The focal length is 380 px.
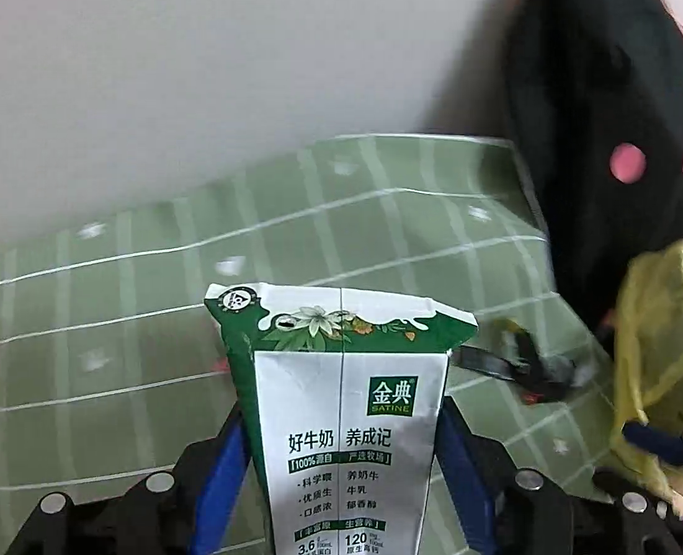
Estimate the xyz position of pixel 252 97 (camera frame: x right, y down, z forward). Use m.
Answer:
(-0.060, -0.125, 0.239)

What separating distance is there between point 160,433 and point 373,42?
28.7cm

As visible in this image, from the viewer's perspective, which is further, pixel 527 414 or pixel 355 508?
pixel 527 414

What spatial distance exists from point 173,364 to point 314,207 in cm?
13.7

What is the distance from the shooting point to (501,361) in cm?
24.8

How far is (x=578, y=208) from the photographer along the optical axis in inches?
10.53

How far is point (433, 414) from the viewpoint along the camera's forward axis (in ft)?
0.338

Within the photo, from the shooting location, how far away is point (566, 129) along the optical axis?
24.0 centimetres

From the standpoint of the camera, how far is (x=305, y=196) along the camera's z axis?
0.255 metres

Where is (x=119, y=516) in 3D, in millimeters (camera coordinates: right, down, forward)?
(-46, 48, 57)

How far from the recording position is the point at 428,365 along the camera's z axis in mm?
101

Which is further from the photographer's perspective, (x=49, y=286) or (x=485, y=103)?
(x=485, y=103)

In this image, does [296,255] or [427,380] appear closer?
[427,380]

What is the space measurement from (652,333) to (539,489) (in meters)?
0.235

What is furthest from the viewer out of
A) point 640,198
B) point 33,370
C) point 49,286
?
point 640,198

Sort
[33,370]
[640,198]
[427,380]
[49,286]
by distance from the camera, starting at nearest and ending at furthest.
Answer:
[427,380] → [33,370] → [49,286] → [640,198]

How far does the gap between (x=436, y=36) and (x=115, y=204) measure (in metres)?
0.272

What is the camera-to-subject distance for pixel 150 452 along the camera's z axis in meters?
0.174

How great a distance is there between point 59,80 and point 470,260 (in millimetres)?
299

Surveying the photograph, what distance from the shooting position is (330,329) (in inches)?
4.05

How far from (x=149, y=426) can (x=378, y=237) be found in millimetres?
186

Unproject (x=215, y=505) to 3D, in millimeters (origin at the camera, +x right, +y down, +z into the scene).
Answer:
(-30, 53, 74)

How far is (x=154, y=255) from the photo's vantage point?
0.826 feet
